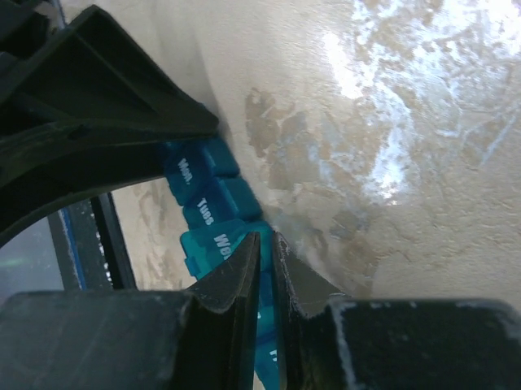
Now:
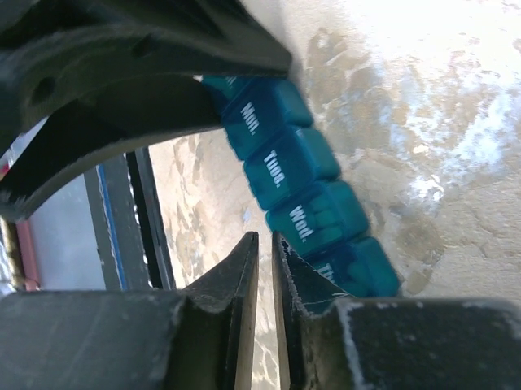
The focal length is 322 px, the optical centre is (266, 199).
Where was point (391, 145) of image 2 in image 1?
[321, 177]
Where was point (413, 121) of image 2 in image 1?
[335, 155]
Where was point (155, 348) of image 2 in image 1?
on the gripper
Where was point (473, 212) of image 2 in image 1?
[393, 225]
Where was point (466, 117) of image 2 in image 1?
[373, 148]
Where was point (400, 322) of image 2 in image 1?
on the gripper
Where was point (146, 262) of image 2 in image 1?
hidden
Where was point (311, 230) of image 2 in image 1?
moved
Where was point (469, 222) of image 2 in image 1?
[392, 234]
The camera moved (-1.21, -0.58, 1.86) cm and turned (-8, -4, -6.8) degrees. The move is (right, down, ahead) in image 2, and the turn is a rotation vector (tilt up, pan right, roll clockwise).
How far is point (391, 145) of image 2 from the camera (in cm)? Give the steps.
Match in image 1: (321, 177)
Lens distortion: small
With the camera's turn undone = (321, 177) rotated by (8, 4, 6.8) degrees = (351, 139)
Disparity in x = 351 - 391 = -40 px
Pixels from centre = 351 - 266 = 85 px
Depth = (focal length * move right - pixels from centre * move ahead) / disparity = (322 * (-1.21) - 85 * 1.86) / (-40) = (-389.62 - 158.1) / (-40) = -547.72 / (-40) = 13.7 cm
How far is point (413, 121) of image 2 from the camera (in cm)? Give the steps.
Match in image 1: (335, 155)
Lens distortion: small
With the camera's turn undone = (335, 155) rotated by (8, 4, 6.8) degrees = (369, 117)
Disparity in x = 369 - 413 = -44 px
Pixels from centre = 369 - 266 = 103 px
Depth = (focal length * move right - pixels from centre * move ahead) / disparity = (322 * (-1.21) - 103 * 1.86) / (-44) = (-389.62 - 191.58) / (-44) = -581.2 / (-44) = 13.2 cm
